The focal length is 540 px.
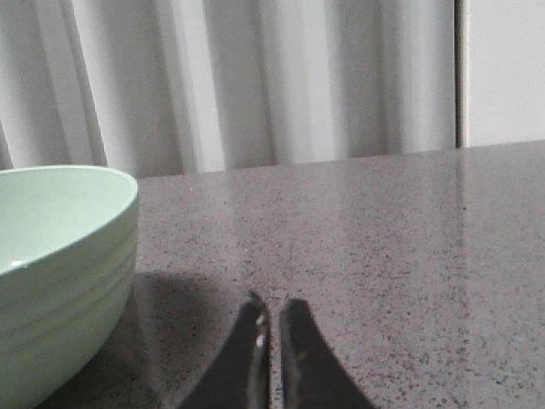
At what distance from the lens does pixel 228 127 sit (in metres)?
0.687

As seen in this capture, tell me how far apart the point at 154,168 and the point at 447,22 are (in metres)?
0.408

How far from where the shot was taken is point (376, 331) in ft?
1.026

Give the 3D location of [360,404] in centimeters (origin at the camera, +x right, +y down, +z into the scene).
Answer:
(1.2, 2.8, 7.6)

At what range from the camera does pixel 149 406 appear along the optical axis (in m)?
0.273

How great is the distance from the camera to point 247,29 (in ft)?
2.148

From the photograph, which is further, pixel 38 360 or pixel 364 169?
pixel 364 169

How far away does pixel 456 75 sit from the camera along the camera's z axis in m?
0.650

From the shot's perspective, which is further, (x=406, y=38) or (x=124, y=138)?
(x=124, y=138)

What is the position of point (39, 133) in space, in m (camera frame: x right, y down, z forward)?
(-0.311, -0.095, 0.721)

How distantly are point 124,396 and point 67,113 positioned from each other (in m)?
0.527

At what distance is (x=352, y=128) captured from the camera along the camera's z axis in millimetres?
678

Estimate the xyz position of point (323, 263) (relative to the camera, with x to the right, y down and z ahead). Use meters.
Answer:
(0.038, 0.044, 0.403)

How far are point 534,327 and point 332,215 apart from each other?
222 mm

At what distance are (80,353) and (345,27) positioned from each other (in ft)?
1.639

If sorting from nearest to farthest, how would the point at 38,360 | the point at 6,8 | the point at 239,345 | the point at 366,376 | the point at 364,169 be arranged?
the point at 239,345 → the point at 38,360 → the point at 366,376 → the point at 364,169 → the point at 6,8

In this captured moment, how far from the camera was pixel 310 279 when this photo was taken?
1.250 ft

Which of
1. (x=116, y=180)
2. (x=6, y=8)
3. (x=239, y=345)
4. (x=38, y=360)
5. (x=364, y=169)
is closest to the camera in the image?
(x=239, y=345)

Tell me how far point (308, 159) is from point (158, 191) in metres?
0.199

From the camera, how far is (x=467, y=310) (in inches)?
12.73

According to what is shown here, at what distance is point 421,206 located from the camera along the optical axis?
19.28 inches

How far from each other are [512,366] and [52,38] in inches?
25.15

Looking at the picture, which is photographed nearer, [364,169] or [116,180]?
[116,180]
